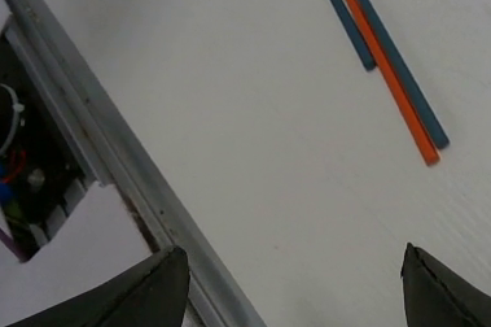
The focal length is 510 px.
To bring the tool in line with the thin orange-red stick at pixel (426, 148), nudge it right.
Measured along the approach axis, the fingertips are short of the thin orange-red stick at pixel (426, 148) by 10 centimeters.
